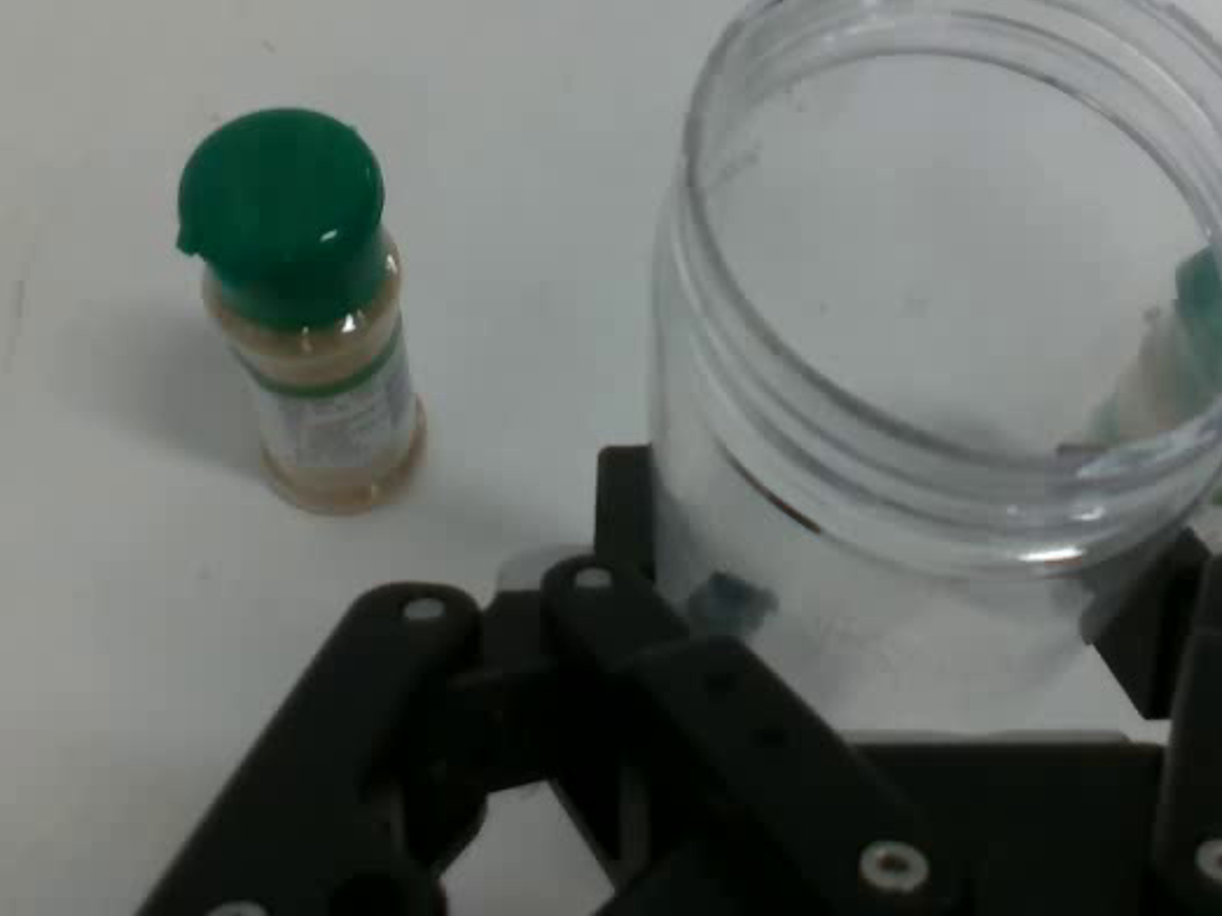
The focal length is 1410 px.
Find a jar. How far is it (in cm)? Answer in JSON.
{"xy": [283, 190], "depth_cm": 25.6}
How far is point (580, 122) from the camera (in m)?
0.40
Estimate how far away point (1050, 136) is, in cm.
17.4
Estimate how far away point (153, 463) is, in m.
0.34
